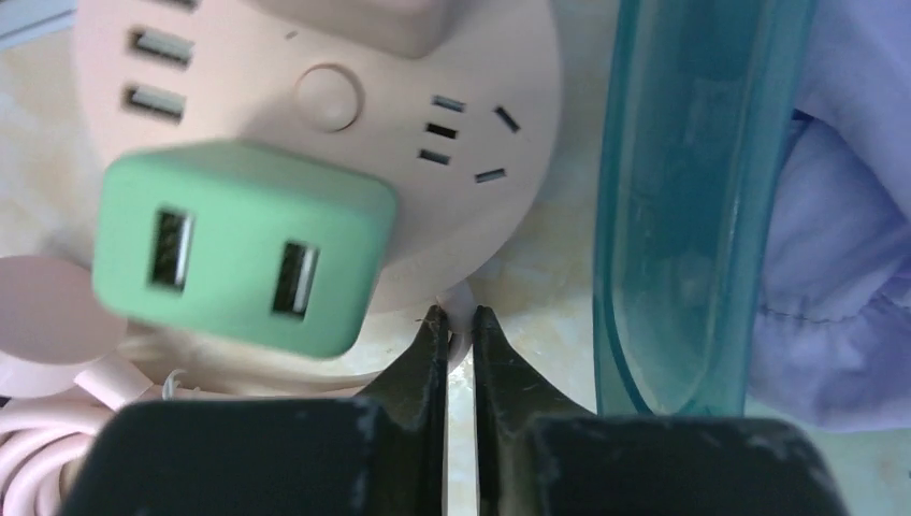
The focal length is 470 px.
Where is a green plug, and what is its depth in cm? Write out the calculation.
Pixel: (245, 230)
Opposite edges: (99, 212), (379, 270)
Apparent span = √((379 - 99)² + (270 - 212)²) = 286 px
True span ≈ 4.9 cm
Depth = focal length × true span / apparent span = 470 × 4.9 / 286 = 8.1 cm
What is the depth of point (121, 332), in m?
0.13
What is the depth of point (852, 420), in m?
0.14
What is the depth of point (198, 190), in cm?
7.8
